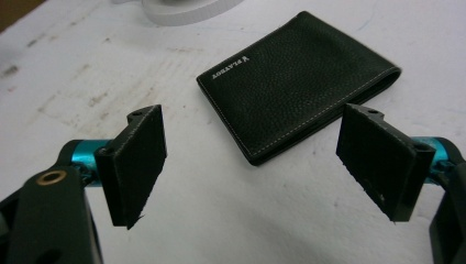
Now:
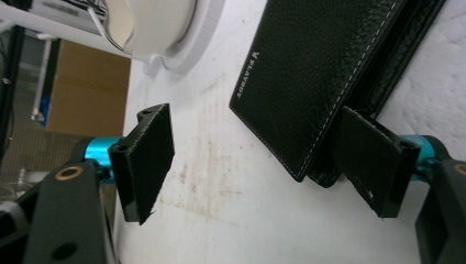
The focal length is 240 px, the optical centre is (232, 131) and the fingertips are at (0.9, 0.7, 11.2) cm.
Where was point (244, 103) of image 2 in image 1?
[216, 84]
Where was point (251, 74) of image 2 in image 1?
[234, 68]
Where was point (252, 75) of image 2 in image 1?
[235, 69]
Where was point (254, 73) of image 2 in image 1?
[238, 69]
